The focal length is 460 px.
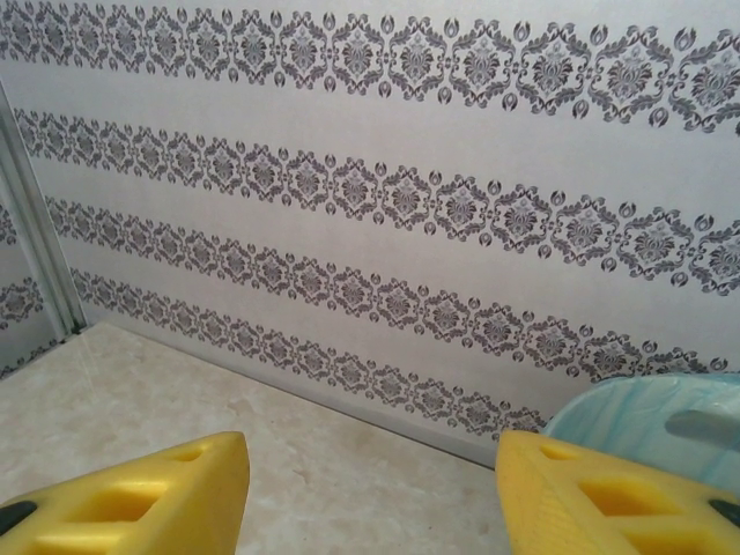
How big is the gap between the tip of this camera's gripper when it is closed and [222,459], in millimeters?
30

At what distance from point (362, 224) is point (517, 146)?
0.19 m

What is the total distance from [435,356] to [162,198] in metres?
0.43

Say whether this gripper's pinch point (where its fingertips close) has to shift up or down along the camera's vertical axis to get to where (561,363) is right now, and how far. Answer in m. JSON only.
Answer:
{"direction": "down", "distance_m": 0.054}

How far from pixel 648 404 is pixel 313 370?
448mm

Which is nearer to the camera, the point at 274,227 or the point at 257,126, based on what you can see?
the point at 257,126

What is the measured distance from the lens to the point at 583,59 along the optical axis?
365mm

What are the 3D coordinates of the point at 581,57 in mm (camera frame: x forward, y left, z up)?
(365, -171, 183)

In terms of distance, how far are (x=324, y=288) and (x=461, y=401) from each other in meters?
0.23

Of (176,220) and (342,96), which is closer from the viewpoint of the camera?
(342,96)

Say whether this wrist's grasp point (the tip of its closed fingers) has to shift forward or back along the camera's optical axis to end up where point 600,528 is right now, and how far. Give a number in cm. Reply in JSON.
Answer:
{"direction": "back", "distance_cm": 3.6}

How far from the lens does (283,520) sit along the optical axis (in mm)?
524

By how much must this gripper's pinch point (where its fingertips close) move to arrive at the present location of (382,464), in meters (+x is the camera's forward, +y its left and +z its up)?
(0.500, -0.015, -0.203)

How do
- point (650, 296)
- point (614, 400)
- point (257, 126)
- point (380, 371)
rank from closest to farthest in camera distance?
1. point (614, 400)
2. point (650, 296)
3. point (257, 126)
4. point (380, 371)

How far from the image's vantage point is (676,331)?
433 mm

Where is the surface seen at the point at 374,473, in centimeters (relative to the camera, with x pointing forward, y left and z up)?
(58.1, -0.5, -24.5)

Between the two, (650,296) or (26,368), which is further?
(26,368)

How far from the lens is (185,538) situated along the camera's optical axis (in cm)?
6.4

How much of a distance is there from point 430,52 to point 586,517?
16.68 inches

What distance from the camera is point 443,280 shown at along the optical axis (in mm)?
513

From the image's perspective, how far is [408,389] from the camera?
0.61 m

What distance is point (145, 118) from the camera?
0.58 m

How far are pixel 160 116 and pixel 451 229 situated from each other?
390 mm

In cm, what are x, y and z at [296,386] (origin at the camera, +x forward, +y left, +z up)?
(70.0, 11.3, -16.1)

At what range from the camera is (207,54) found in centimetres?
50.0

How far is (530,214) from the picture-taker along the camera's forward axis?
0.44 meters

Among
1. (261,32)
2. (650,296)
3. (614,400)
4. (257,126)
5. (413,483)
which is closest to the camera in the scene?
(614,400)
